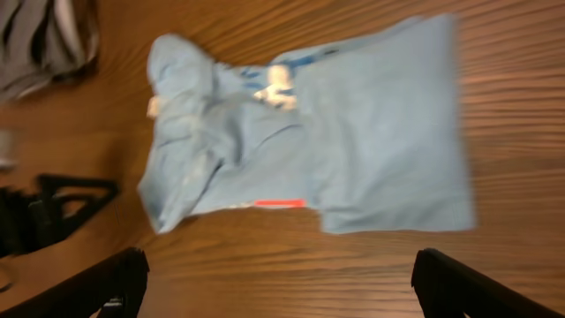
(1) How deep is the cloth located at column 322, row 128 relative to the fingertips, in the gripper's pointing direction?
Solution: The cloth located at column 322, row 128: 18.7 centimetres.
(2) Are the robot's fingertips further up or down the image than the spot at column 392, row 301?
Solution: In the image, the robot's fingertips appear further up.
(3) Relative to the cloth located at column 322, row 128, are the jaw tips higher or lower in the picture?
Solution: The jaw tips are lower in the picture.
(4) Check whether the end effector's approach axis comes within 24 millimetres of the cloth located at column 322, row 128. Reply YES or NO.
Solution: NO
